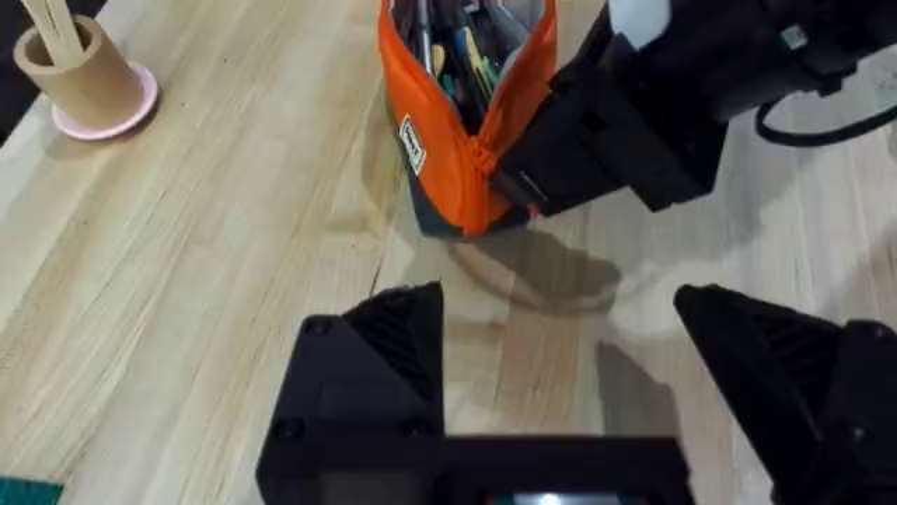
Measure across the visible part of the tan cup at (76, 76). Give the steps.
Real size: about 5.8 cm
Opposite edges: (52, 100), (111, 42)
Size in the image = sqrt((111 - 52)^2 + (100 - 42)^2) = 83 px
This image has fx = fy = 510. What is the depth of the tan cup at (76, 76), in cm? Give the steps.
Depth = focal length * real size / size in the image = 510 * 5.8 / 83 = 35.6 cm
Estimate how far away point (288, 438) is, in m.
0.125
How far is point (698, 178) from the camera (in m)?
0.190
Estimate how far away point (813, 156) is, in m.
0.379
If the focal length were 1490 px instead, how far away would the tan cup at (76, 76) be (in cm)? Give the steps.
Depth = focal length * real size / size in the image = 1490 * 5.8 / 83 = 104.1 cm
